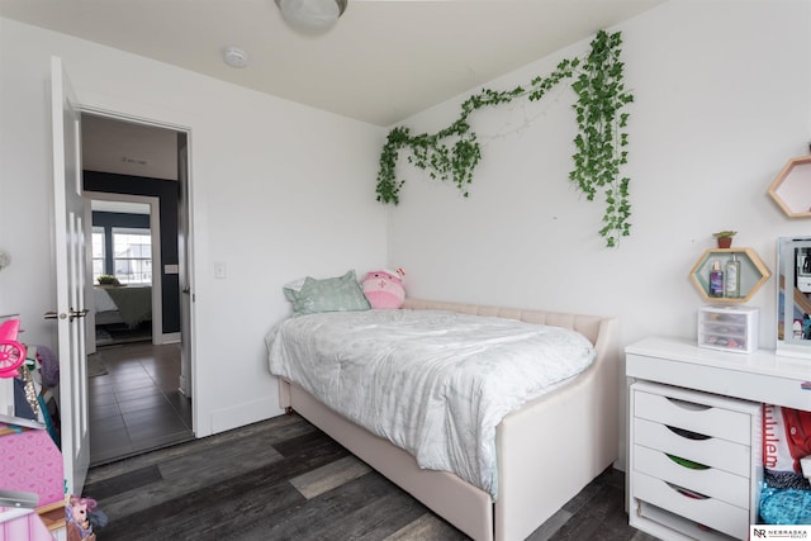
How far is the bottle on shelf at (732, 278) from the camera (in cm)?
175.4
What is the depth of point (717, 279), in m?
1.781
